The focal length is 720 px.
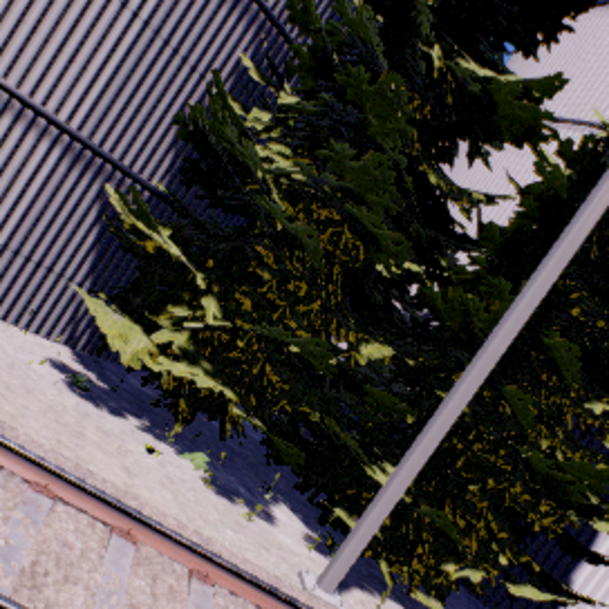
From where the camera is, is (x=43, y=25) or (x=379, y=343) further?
(x=379, y=343)

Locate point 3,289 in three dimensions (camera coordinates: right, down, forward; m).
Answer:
(-4.26, -0.15, 10.17)

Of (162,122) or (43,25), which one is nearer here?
(43,25)

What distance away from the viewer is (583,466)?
932 cm

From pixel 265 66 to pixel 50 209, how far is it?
3.99 metres

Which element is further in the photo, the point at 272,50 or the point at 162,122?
the point at 272,50

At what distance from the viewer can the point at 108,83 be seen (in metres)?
9.95

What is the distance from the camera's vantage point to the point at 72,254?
34.8 feet

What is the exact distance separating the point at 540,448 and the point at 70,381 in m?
6.95

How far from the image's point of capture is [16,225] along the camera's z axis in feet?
32.6

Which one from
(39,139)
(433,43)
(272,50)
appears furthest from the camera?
(272,50)

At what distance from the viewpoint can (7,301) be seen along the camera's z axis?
10283 millimetres

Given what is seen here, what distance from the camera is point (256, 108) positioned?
36.1 feet

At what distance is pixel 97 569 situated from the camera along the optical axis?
5.22 meters

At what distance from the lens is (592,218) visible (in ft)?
26.1

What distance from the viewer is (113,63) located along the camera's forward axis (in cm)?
989

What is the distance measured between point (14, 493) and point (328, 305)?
569cm

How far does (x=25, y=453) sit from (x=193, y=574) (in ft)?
5.71

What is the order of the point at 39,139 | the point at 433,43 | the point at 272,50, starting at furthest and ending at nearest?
1. the point at 272,50
2. the point at 433,43
3. the point at 39,139

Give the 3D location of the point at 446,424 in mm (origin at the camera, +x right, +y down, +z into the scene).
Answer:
(1591, 1383, 7964)

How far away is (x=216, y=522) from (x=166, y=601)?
2.72 metres

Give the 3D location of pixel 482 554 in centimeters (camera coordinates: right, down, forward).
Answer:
(266, 378, 1043)

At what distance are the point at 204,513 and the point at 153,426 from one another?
91.4 inches
